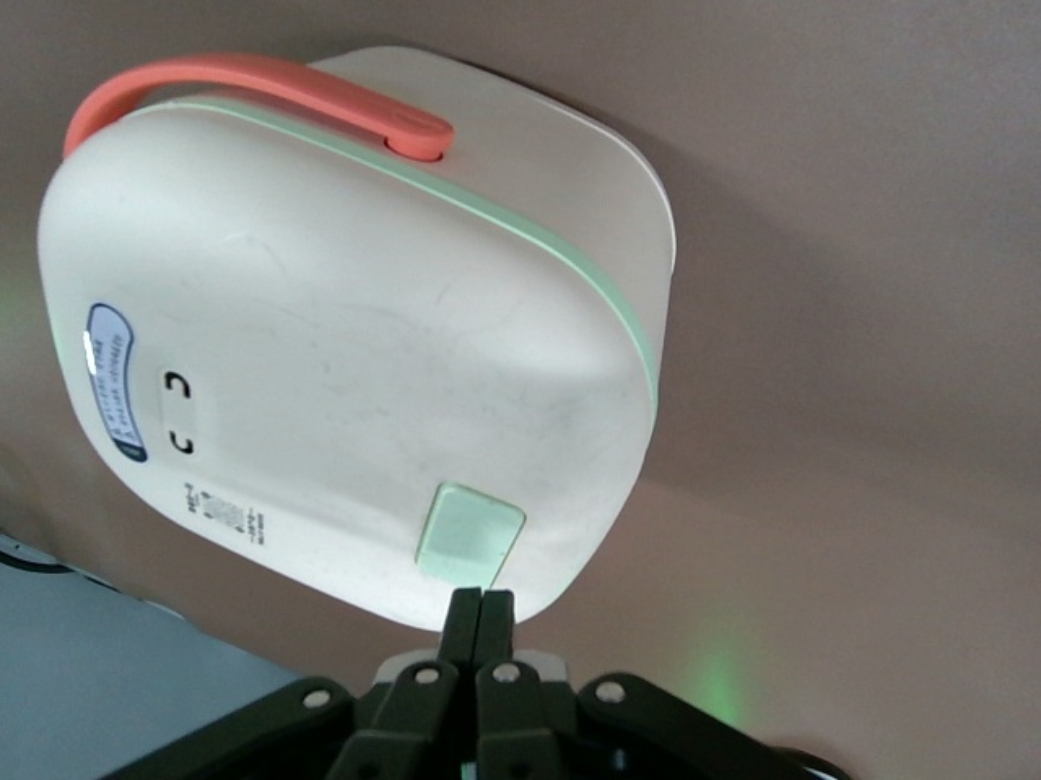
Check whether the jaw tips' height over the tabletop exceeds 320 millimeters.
no
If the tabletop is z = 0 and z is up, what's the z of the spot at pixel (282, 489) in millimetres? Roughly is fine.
approximately 187 millimeters
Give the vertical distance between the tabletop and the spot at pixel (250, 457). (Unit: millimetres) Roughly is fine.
approximately 187 millimeters
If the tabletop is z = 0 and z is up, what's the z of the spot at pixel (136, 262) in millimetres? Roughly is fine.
approximately 186 millimeters
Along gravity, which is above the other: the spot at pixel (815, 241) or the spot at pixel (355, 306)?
the spot at pixel (355, 306)
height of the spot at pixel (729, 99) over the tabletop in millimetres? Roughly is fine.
approximately 0 millimeters
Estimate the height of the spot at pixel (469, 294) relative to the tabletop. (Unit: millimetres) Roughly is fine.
approximately 174 millimeters
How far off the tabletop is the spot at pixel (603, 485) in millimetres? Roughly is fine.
approximately 171 millimeters
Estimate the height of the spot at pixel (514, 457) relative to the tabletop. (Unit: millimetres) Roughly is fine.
approximately 182 millimeters
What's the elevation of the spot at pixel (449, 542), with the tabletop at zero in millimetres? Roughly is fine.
approximately 186 millimeters
